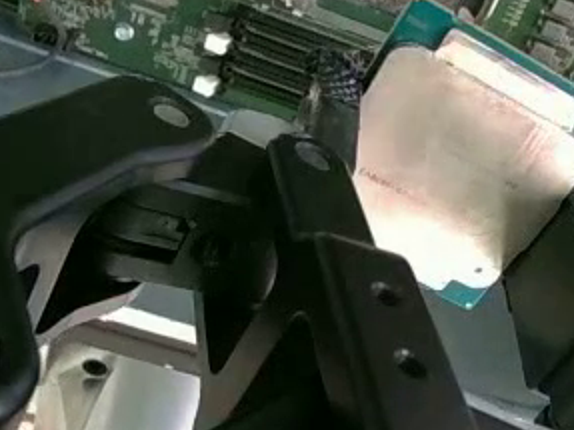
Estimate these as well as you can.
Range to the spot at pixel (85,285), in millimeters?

109 millimeters

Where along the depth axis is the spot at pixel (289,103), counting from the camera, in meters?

0.35 meters

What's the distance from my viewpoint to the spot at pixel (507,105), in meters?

0.14 meters

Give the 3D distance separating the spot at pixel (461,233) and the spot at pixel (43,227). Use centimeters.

8 centimeters

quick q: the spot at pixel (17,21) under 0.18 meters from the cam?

no

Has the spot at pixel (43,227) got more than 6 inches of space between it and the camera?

no

